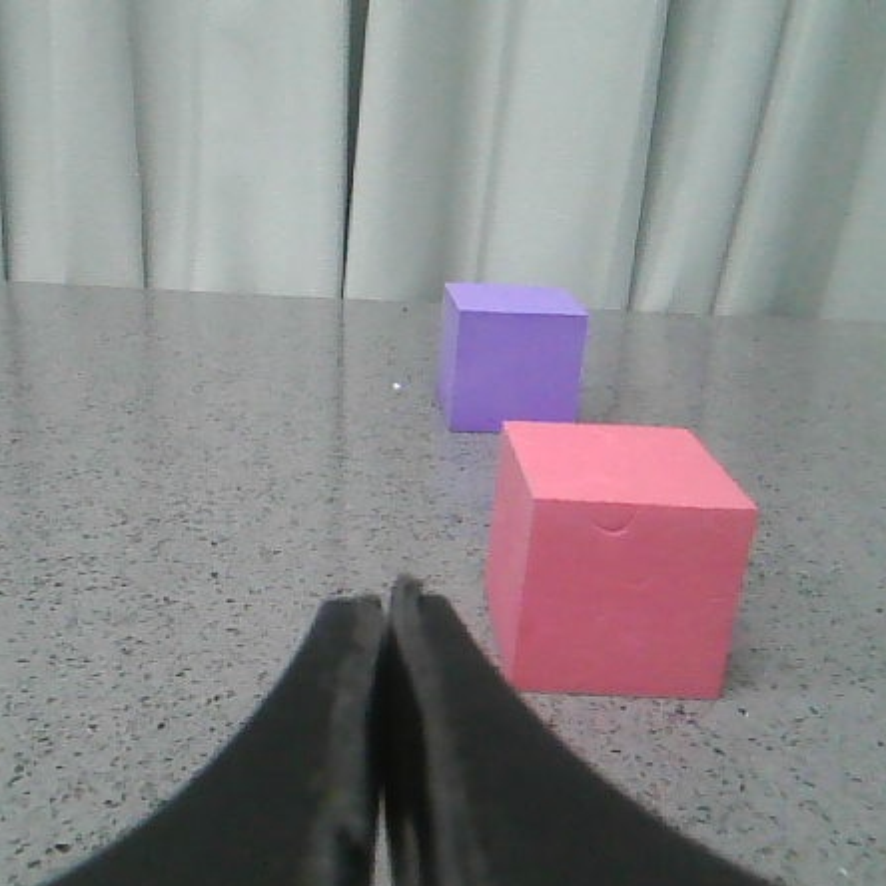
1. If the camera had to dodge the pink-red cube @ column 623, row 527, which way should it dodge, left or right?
left
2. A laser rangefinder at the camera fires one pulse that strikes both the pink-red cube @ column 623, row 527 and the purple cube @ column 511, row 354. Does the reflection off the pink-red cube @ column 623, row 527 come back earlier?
yes
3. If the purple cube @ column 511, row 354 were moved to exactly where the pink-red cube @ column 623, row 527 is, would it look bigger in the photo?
yes
